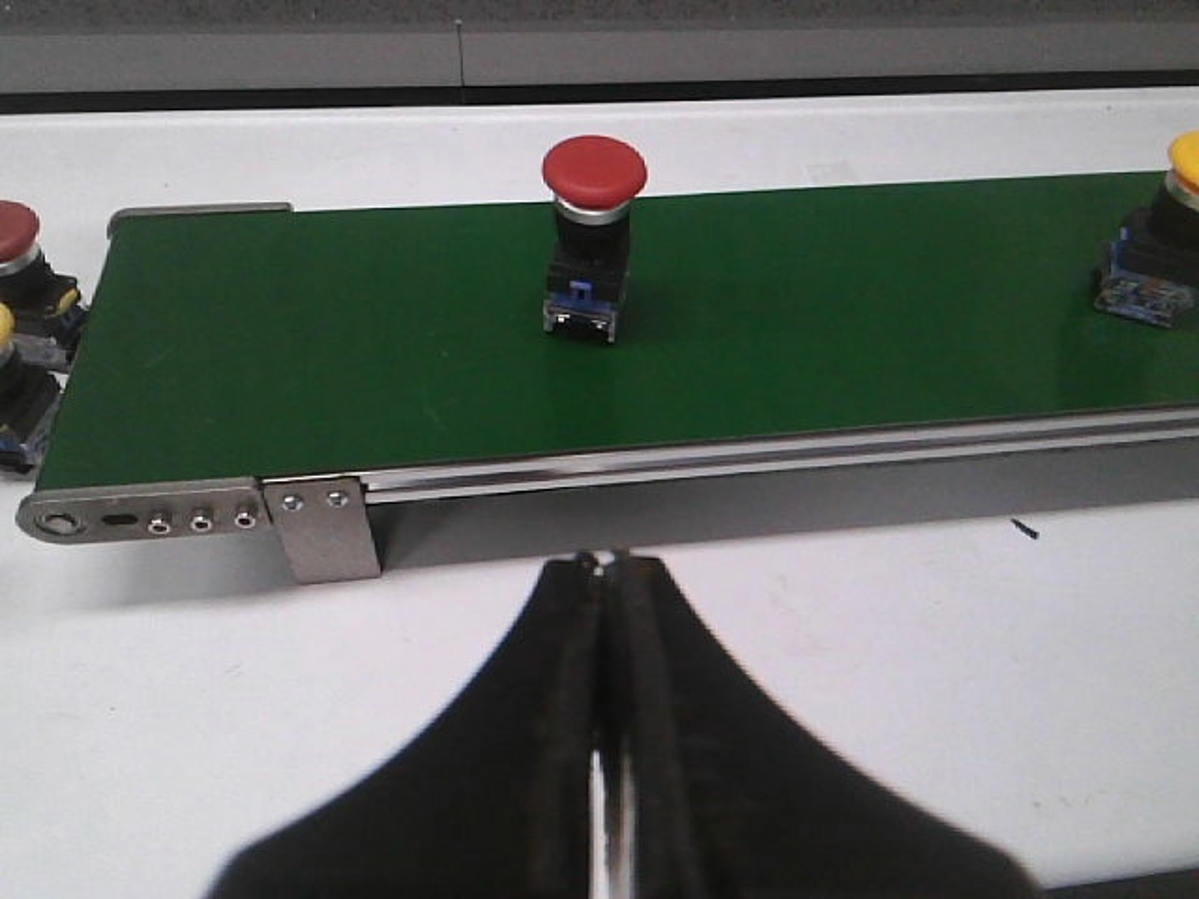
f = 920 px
> Jaw opening for the red button @ (596, 173)? Report lengths in centimetres.
Approximately 3.7 centimetres
> Give the depth of the red button @ (596, 173) relative to the camera. Report lengths in centimetres.
Approximately 32.8 centimetres
